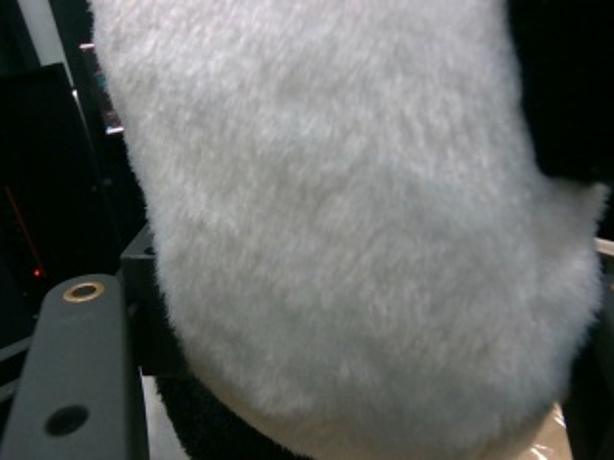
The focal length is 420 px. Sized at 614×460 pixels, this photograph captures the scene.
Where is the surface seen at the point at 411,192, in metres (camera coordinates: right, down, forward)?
(0.013, -0.005, 0.052)

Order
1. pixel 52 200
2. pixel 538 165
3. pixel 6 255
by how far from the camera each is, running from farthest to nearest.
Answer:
pixel 52 200 → pixel 6 255 → pixel 538 165

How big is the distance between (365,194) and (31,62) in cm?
195.2

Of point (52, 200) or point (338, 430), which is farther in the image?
point (52, 200)

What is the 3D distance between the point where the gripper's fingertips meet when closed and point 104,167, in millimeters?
1918

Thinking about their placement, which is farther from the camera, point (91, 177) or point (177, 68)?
point (91, 177)

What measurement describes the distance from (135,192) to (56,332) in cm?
198.7

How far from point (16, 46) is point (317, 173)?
76.86 inches

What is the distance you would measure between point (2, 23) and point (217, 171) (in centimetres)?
195.1

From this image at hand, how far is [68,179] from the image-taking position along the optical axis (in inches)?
61.24

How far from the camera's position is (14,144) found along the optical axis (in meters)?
1.578

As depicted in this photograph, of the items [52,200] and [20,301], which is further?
[52,200]

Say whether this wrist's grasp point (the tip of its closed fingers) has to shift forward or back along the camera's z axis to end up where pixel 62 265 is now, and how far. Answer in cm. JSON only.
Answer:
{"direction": "forward", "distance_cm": 175.8}

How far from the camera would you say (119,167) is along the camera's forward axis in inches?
72.38

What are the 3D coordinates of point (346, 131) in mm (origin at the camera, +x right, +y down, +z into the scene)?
(5, -12, 52)

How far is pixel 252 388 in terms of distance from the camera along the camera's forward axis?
0.065 m

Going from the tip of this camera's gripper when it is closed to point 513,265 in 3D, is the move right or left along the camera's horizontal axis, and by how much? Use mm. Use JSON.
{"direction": "right", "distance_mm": 23}

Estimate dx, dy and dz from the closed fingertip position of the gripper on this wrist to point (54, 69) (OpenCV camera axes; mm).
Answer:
(-871, -546, 1313)

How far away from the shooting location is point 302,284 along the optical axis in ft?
0.187

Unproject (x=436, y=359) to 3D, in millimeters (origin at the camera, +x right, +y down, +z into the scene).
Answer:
(18, 18, 57)

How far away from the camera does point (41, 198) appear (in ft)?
5.501

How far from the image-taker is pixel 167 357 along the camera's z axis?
84 mm

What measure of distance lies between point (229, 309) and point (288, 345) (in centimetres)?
1.0

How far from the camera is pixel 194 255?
6.0 cm

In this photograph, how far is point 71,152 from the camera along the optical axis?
1.494m

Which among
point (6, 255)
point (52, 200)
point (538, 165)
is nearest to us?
point (538, 165)

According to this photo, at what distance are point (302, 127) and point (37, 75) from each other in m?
1.743
